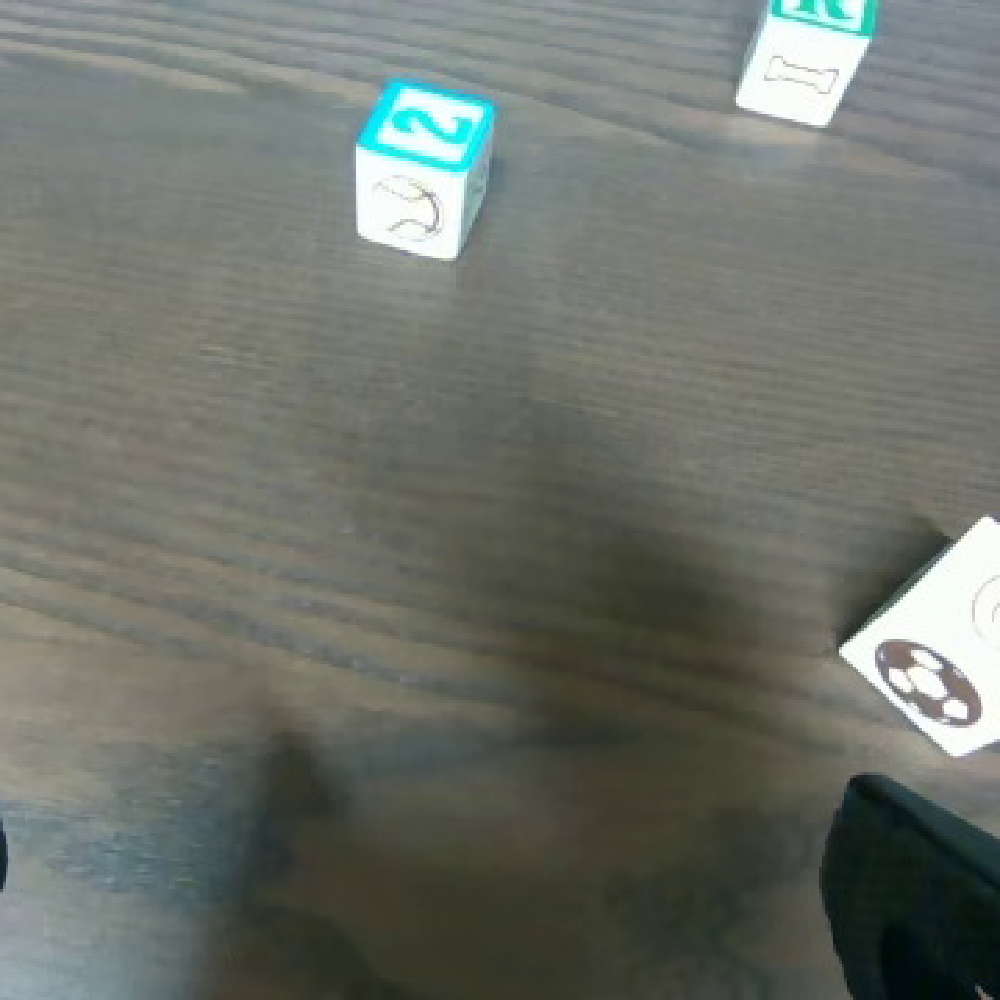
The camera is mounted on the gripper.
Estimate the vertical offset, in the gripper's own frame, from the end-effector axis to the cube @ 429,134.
Go 2 in up.

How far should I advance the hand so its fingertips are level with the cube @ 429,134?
Around 7 in to go.

